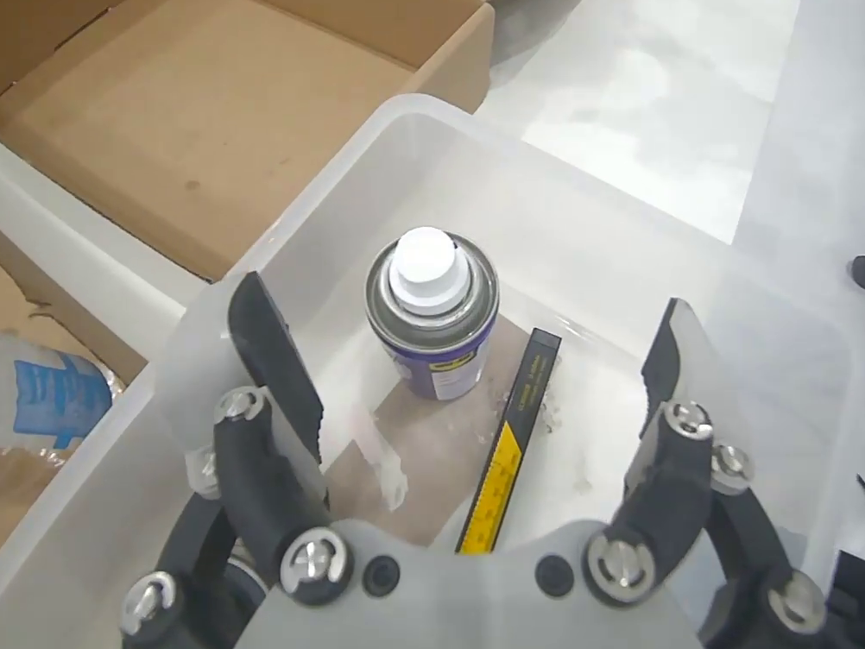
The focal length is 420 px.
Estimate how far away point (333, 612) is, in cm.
5.5
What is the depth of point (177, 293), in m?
0.226
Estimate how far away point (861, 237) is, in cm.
111.0
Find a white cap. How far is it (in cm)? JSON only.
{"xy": [431, 274], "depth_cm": 11.0}
